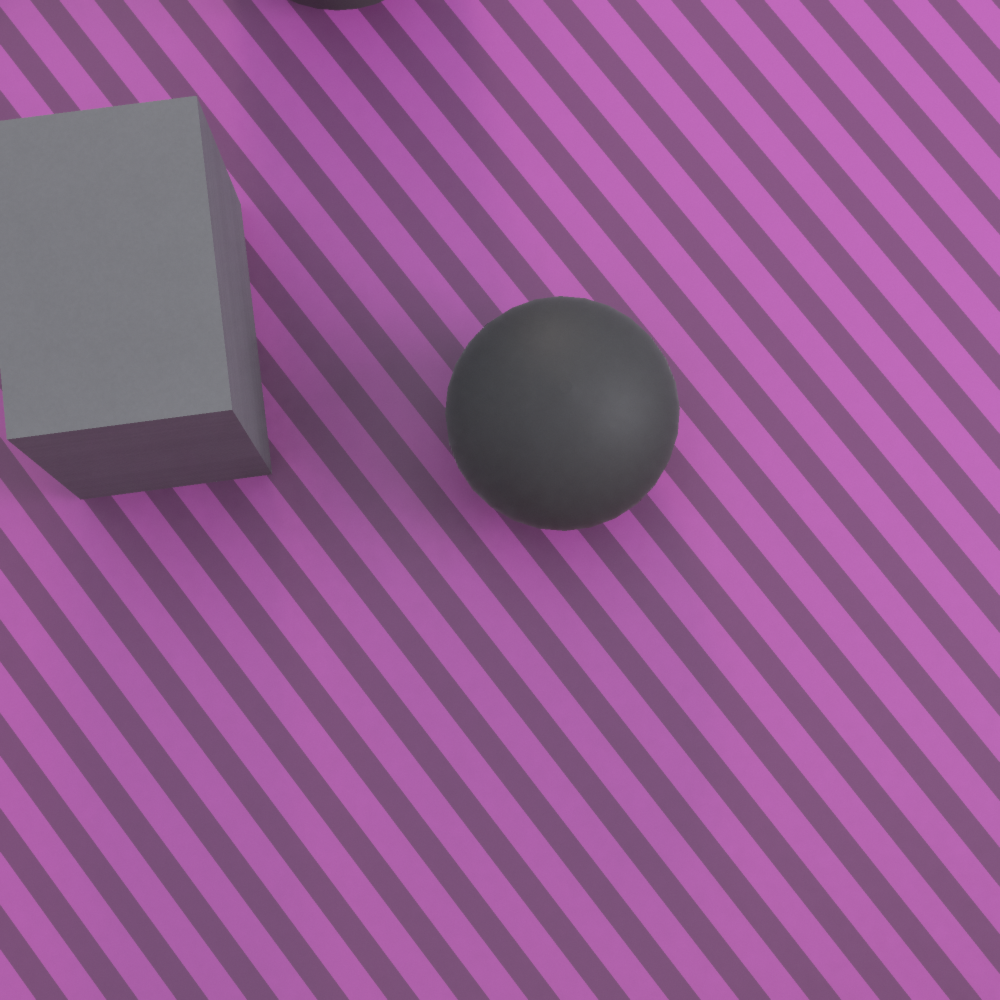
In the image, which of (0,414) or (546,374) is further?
(0,414)

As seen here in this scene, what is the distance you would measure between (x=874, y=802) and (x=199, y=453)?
0.463 ft

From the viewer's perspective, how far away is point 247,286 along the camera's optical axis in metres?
0.37

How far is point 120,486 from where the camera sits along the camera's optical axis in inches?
14.34

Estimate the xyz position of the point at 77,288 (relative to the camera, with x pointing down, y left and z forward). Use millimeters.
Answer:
(-35, 70, 320)

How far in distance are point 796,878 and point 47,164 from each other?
186 millimetres

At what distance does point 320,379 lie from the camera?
37.6 cm

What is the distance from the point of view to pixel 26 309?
320mm

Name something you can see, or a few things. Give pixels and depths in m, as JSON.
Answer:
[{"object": "ball", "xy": [562, 413], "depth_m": 0.331}]

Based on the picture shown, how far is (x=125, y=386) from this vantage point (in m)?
0.32

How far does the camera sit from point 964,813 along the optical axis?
0.36 metres

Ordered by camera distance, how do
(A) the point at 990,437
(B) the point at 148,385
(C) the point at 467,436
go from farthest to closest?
(A) the point at 990,437 → (C) the point at 467,436 → (B) the point at 148,385

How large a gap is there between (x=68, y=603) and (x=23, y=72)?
108 millimetres

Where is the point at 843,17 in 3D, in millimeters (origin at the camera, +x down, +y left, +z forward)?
(-98, -69, 389)

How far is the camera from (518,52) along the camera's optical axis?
1.271 ft

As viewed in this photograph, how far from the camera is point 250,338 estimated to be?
0.36 metres

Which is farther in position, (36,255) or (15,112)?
(15,112)
